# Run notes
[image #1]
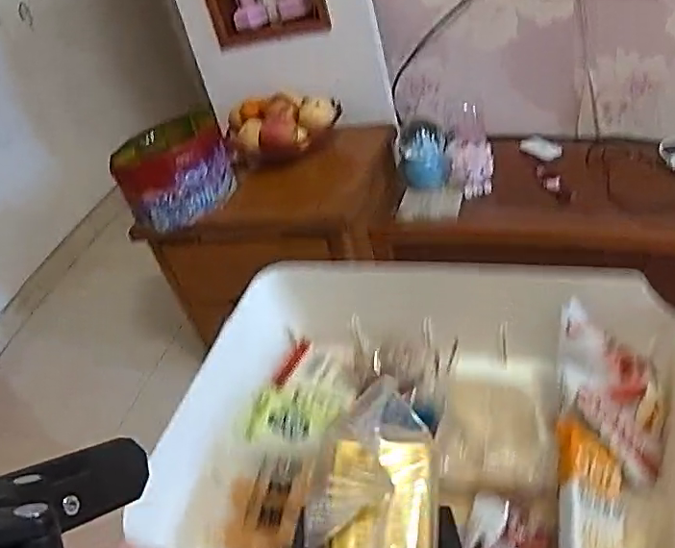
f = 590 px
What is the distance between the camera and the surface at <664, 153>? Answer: 46.8 in.
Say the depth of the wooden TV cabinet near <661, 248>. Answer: 38.8 in.
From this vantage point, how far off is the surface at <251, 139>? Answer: 48.2 in.
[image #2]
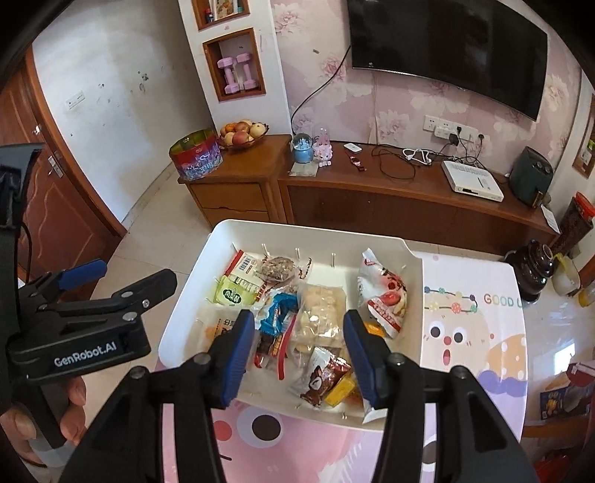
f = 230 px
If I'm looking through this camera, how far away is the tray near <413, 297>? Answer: 10.7 in.
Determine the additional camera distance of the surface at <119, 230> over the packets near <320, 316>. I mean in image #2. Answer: 48.9 in.
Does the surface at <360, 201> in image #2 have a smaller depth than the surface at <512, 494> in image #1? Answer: No.
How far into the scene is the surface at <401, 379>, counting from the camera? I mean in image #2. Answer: 2.6 in.
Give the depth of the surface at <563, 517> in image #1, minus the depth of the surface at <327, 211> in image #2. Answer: -35.3 in.
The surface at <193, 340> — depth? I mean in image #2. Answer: 11.9 in.
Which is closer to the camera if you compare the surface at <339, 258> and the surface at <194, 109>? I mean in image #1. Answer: The surface at <339, 258>.
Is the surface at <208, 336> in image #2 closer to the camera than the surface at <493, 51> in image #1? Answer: Yes.
